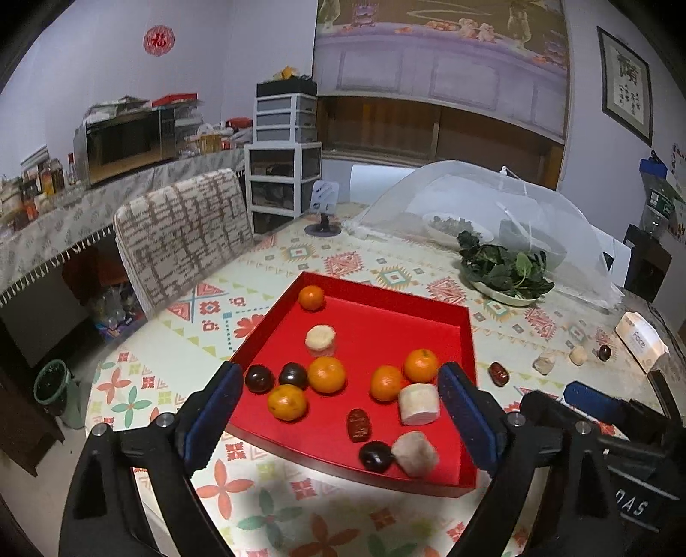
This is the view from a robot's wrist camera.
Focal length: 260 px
Prompt: Of pixel [237, 170] and the tablecloth at [266, 496], is the latter farther from the camera?
[a] Yes
[b] No
Response: [b]

Prompt: Depth reading at pixel [408, 486]?
[a] 8 centimetres
[b] 4 centimetres
[c] 15 centimetres
[d] 2 centimetres
Response: [c]

Prompt: Is it the red tray at [428, 318] or the red date at [359, 424] that's farther from the camera?
[a] the red date
[b] the red tray
Response: [b]

Prompt: Does pixel [544, 420] or pixel [258, 169] sit farther from the camera?
[a] pixel [258, 169]
[b] pixel [544, 420]
Response: [a]

Prompt: What is the true 3D distance from the red date at [359, 424] to the red tray at [428, 318]?
[a] 19 centimetres
[b] 13 centimetres
Response: [a]

Prompt: Check: pixel [323, 263] nearer than 31 centimetres to camera?
[a] Yes
[b] No
Response: [b]

Prompt: Which one is closer to the lens, pixel [471, 114] or pixel [201, 186], in this image?
[a] pixel [471, 114]
[b] pixel [201, 186]
Response: [b]

